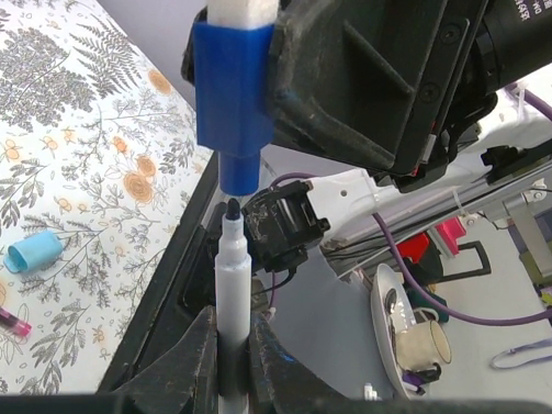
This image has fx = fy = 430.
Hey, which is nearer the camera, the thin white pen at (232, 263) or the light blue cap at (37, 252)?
The thin white pen is nearer.
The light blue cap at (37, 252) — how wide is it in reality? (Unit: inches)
I'd put it at 1.0 inches.
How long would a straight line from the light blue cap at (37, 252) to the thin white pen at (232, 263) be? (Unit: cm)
It's about 28.4 centimetres.
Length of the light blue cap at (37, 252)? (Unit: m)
I make the light blue cap at (37, 252) about 0.045 metres.
